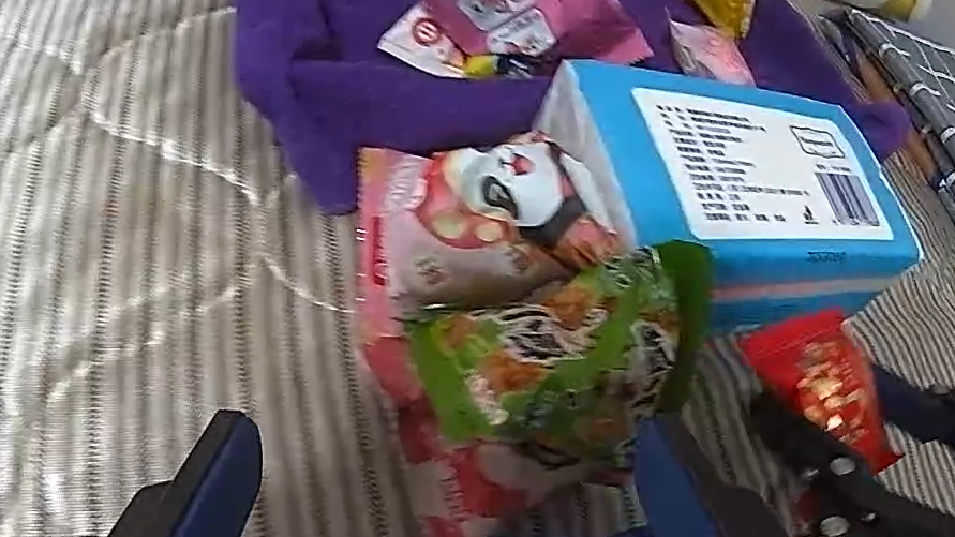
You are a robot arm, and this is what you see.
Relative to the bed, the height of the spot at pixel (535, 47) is 0.037 metres.
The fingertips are 0.064 metres off the bed.
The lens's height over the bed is 0.186 metres.
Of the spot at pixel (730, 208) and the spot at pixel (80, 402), the spot at pixel (730, 208) is higher.
